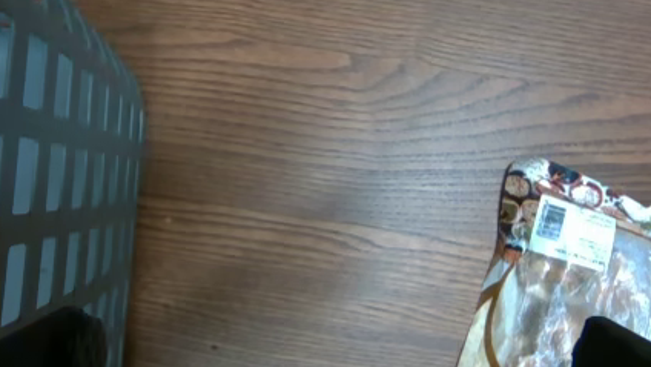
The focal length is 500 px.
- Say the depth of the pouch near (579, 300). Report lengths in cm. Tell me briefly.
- Close to 32.2 centimeters.
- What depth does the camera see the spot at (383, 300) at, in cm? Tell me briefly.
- Estimated at 35.9 centimeters.
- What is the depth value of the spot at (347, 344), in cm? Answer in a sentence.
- The camera is 35.8 centimeters from the spot at (347, 344).
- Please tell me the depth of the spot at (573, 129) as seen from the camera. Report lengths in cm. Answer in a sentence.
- The depth is 36.3 centimeters.
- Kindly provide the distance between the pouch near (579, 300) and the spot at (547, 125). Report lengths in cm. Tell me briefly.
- approx 12.6 centimeters
